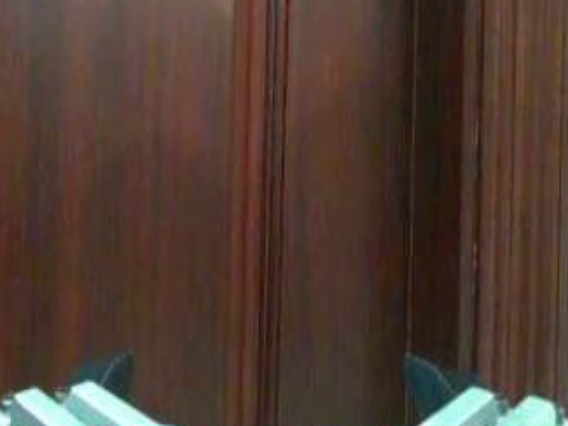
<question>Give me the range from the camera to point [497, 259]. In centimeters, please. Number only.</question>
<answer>40.6</answer>
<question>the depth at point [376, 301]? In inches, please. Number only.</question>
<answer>20.0</answer>
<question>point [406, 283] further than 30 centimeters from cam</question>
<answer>Yes</answer>
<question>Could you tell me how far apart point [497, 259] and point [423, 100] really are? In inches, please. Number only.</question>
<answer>4.8</answer>
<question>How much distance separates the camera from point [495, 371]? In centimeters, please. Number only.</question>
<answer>40.3</answer>
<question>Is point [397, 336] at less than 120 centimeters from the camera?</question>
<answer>Yes</answer>
